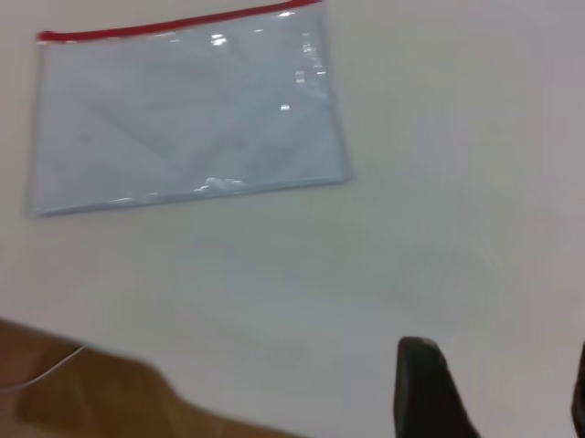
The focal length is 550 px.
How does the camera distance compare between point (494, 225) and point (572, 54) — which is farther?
point (572, 54)

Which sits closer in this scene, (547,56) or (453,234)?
(453,234)

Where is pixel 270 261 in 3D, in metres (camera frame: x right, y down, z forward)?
(-0.016, 0.035, 0.520)

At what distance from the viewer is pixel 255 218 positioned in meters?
0.539

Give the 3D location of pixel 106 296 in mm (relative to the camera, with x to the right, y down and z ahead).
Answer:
(-162, 65, 501)

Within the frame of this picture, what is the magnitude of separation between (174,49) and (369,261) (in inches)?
12.92

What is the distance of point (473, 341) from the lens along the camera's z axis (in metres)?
0.492

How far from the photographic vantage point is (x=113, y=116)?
0.589 metres

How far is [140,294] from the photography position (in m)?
0.502

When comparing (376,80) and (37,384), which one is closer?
(37,384)

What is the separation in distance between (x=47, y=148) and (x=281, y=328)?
0.304 metres

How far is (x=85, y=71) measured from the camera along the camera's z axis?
0.614 metres

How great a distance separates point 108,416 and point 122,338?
64 mm

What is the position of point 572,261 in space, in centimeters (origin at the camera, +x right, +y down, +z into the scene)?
(26.8, 3.6, 52.8)

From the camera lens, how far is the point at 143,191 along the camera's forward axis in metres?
0.550

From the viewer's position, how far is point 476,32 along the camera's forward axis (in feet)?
2.142

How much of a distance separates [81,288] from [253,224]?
16.6 centimetres

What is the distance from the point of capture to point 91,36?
63.5 centimetres

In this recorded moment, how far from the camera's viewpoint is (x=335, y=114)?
59.7 centimetres

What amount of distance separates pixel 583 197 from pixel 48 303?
0.519 m

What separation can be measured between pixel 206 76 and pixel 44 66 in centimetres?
17.8
